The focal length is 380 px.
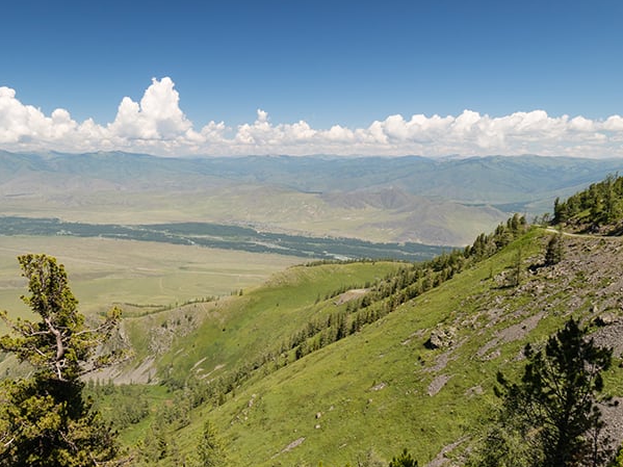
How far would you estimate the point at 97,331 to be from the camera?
20935 millimetres

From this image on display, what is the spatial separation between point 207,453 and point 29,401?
85.1ft

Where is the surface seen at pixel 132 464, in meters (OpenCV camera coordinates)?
(-9.81, 12.73, 21.62)

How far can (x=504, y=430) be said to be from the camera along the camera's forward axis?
24.2m

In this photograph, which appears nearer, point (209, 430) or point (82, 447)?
point (82, 447)

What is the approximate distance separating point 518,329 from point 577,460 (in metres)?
54.0

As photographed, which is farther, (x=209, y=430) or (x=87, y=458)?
(x=209, y=430)

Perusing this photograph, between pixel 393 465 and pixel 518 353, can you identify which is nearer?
pixel 393 465

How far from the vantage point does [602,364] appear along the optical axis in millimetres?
19328

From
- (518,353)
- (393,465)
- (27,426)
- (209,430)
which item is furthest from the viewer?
(518,353)

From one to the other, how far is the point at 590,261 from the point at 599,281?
9640 millimetres

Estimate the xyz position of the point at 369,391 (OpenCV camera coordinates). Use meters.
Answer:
(12.28, 32.80, 79.45)

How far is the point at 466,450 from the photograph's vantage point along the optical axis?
5130 cm

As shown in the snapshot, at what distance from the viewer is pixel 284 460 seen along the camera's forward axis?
71.2m

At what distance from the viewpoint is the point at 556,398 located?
2122cm

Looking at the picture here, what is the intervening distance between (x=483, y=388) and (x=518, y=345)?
10815 mm

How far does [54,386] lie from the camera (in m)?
20.2

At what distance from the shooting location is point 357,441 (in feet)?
216

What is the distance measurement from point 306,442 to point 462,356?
34.1 m

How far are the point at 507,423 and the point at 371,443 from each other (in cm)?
4478

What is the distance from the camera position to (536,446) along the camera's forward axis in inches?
924

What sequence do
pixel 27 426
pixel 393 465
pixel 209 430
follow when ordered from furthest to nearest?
pixel 209 430
pixel 393 465
pixel 27 426

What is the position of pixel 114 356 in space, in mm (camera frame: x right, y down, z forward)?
(-10068, 6315, 20215)
